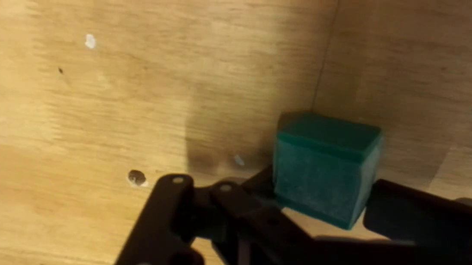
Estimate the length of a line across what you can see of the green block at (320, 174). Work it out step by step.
True size: about 4.4 cm
Edge pixels: (311, 217), (334, 118)
Size in pixels = sqrt((334 - 311)^2 + (217 - 118)^2) = 102 px
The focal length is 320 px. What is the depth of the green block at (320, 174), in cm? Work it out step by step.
Depth = focal length * true size / size in pixels = 320 * 4.4 / 102 = 13.8 cm
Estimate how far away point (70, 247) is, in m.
0.190
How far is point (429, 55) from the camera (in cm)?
12.6
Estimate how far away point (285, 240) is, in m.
0.088
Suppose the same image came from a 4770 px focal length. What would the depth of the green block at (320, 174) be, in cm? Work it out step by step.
Depth = focal length * true size / size in pixels = 4770 * 4.4 / 102 = 205.8 cm
